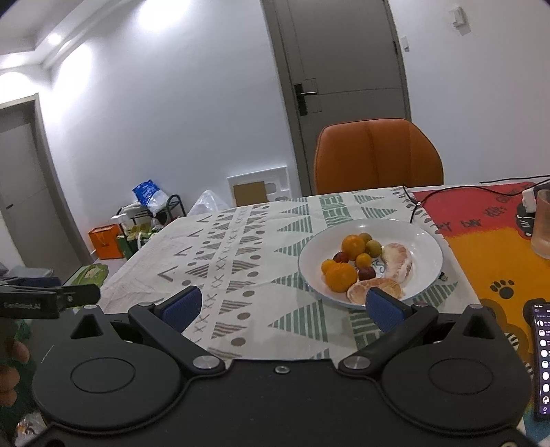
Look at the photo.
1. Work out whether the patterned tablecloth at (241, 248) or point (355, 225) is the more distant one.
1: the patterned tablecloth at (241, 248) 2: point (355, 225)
1
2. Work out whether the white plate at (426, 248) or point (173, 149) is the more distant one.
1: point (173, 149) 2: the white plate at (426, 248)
1
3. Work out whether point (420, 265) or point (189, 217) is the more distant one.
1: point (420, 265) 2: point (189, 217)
2
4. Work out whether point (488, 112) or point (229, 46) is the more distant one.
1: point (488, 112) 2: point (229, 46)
2
